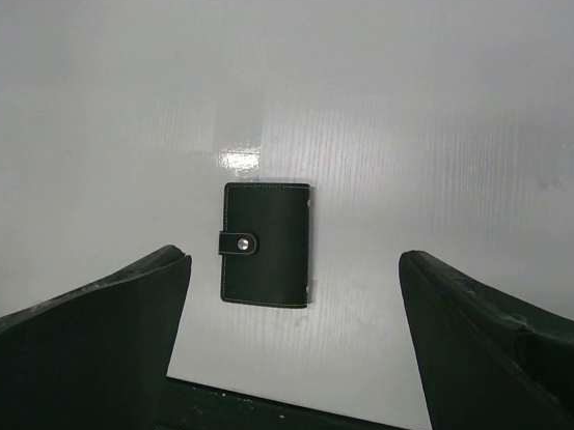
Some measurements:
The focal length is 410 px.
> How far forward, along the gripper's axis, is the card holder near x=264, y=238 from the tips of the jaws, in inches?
Approx. 4.6 inches
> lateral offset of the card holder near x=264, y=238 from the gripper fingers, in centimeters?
Left by 3.1 centimeters
